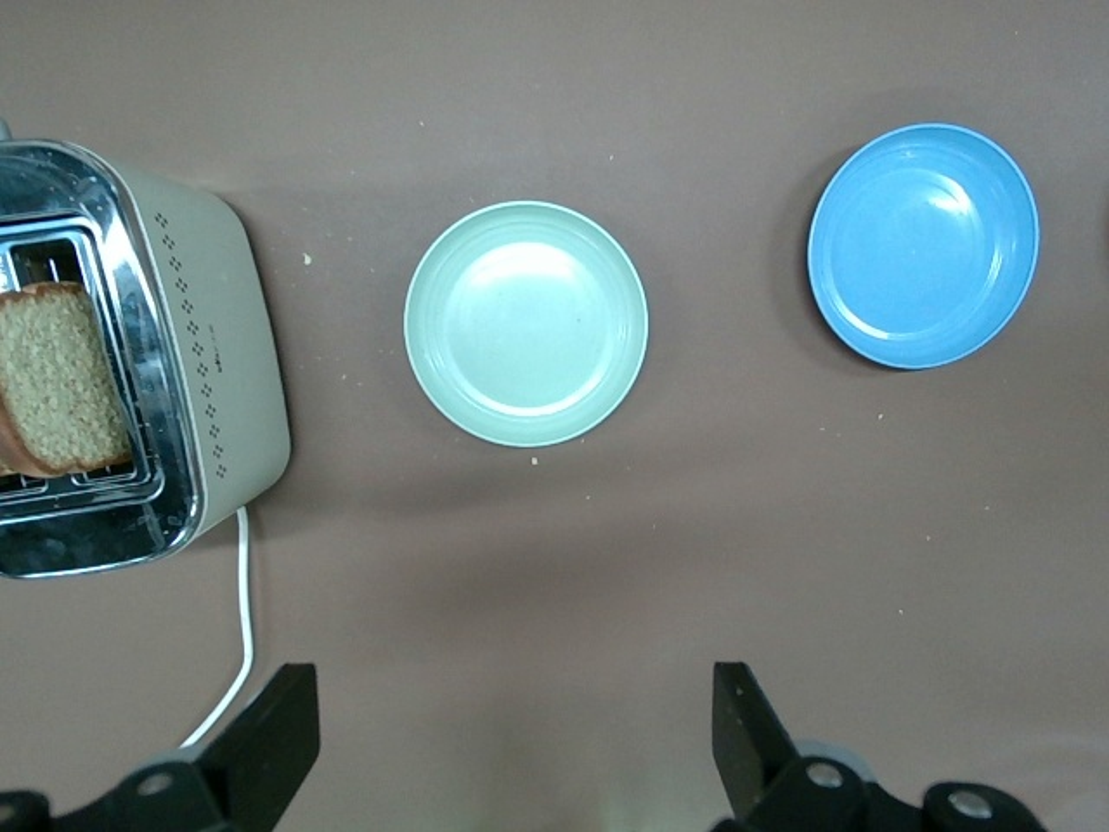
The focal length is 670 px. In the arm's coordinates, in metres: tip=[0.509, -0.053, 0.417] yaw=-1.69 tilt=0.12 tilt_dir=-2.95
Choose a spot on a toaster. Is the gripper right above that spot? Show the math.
Toaster: at (210, 347)
Going straight down, the gripper lands at: (530, 399)
Error right in the image ~ -0.207 m
Error up in the image ~ 0.060 m
Image right, in the arm's axes = (cos(yaw), sin(yaw)) = (cos(-1.69), sin(-1.69)) = (-0.119, -0.993)
Image up, in the arm's axes = (-sin(yaw), cos(yaw)) = (0.993, -0.119)
Move = error right * image right + error up * image up = -0.207 * (-0.119, -0.993) + 0.060 * (0.993, -0.119) = (0.084, 0.198) m
Goal = tip + move = (0.509, -0.053) + (0.084, 0.198) = (0.593, 0.145) m
Distance to move = sqrt(0.084**2 + 0.198**2) = 0.215 m
Lined up (within 0.02 m)? 0.215 >= 0.02, so no
